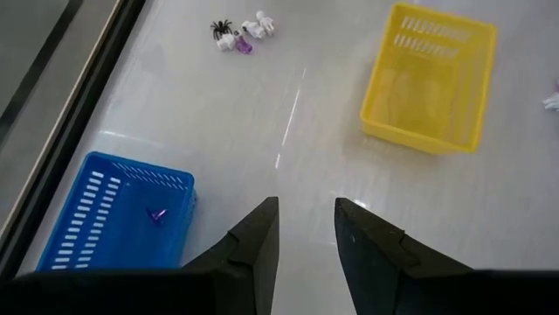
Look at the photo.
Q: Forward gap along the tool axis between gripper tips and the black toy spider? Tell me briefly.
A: Approximately 314 millimeters.
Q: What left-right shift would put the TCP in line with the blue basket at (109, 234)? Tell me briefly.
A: Estimate: 198 millimeters to the left.
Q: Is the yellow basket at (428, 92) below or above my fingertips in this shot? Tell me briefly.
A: The yellow basket at (428, 92) appears above the fingertips in the shot.
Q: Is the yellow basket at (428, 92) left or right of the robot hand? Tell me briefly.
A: Right, no doubt.
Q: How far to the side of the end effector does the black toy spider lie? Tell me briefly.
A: Something like 93 millimeters to the left.
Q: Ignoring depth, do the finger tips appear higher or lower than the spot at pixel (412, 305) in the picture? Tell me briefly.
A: The finger tips are higher in the picture.
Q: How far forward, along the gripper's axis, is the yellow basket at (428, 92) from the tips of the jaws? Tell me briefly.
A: Approx. 250 millimeters.
